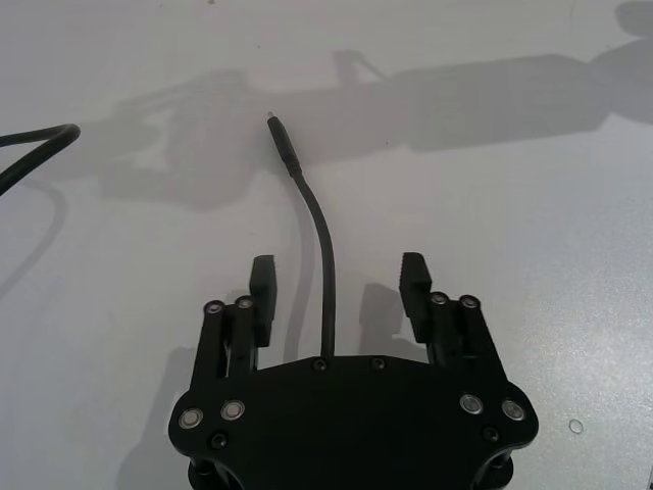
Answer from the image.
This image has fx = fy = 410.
How much distance separates the camera from point x=455, y=201? Answer in millimetres. Roughly is fine. Return JSON.
=> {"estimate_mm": 199}
the depth at point x=171, y=365? Answer in millimetres. Roughly is fine. Return JSON.
=> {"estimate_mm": 167}
Now find how far point x=171, y=365 is from point x=381, y=242. Answer in millimetres. Roughly is fine. Return JSON.
=> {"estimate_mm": 106}
Is the gap between the camera and point x=291, y=296 smaller than 80 mm? Return JSON.
=> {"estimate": false}
What's the depth to point x=189, y=141? Answer in millimetres. Roughly is fine. Return JSON.
=> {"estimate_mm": 228}
What is the distance between point x=59, y=38 and point x=455, y=201, measured point to point? Answer in millimetres. Roughly is fine. Return JSON.
=> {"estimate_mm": 292}
